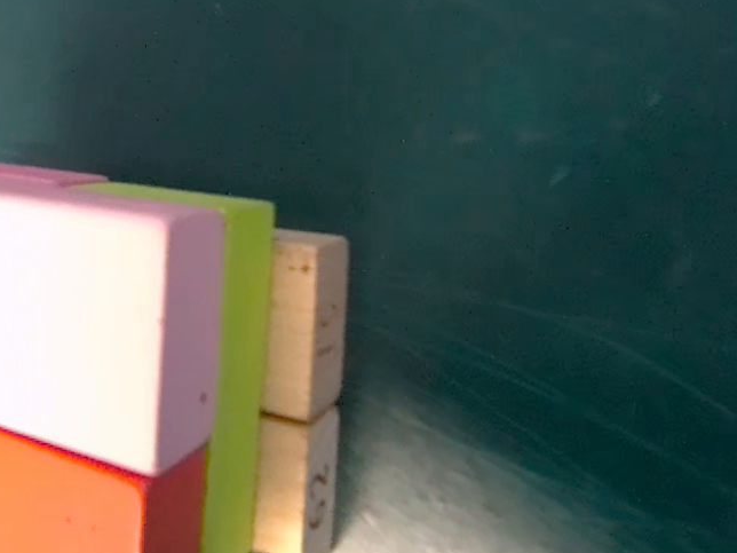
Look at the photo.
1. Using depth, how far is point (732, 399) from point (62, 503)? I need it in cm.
Roughly 8.8 centimeters.
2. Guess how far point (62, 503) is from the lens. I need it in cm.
Somewhere near 9.5 centimeters.
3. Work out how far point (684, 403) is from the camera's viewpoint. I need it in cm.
I'd estimate 11.8 centimeters.
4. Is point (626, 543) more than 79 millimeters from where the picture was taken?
Yes
